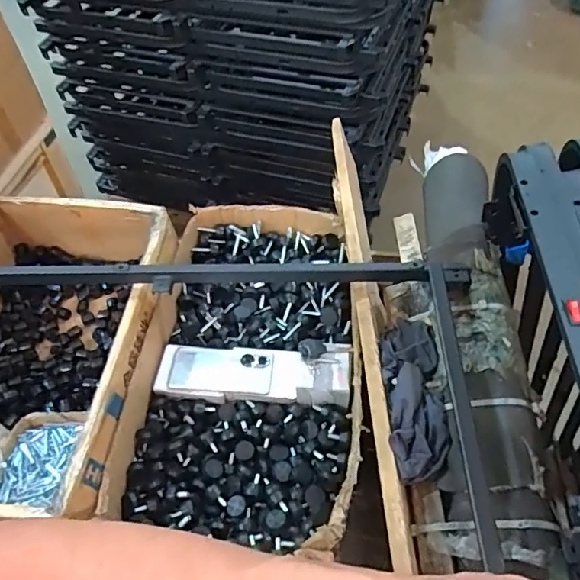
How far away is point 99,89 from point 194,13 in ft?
1.718

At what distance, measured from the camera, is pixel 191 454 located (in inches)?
29.40

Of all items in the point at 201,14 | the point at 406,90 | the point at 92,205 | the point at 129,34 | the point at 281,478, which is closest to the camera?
the point at 281,478

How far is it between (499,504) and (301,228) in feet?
1.862

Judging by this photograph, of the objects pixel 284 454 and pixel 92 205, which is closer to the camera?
pixel 284 454

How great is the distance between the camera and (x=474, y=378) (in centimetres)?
65.8

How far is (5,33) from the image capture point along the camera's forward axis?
125.7cm

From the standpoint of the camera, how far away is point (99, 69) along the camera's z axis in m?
1.612

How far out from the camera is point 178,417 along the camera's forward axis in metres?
0.792

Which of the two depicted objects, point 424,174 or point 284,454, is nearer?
point 284,454

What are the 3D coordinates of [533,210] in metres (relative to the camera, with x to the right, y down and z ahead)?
(0.271, -0.089, 0.563)

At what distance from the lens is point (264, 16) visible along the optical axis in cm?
122.9

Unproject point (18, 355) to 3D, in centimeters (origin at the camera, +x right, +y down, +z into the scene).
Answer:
(-48.8, 11.7, 91.0)

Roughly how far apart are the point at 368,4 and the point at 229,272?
0.751 meters

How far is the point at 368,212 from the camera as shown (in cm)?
162.2

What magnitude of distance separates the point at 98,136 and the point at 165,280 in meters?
1.248

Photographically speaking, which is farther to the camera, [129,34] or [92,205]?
[129,34]

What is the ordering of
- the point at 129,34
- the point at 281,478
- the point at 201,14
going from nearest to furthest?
the point at 281,478 < the point at 201,14 < the point at 129,34

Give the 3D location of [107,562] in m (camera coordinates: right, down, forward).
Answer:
(-0.113, 0.168, 0.313)

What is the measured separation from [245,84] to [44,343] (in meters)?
0.905

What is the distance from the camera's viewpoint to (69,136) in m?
1.803

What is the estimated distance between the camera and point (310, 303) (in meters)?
0.887

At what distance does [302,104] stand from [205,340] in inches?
31.52
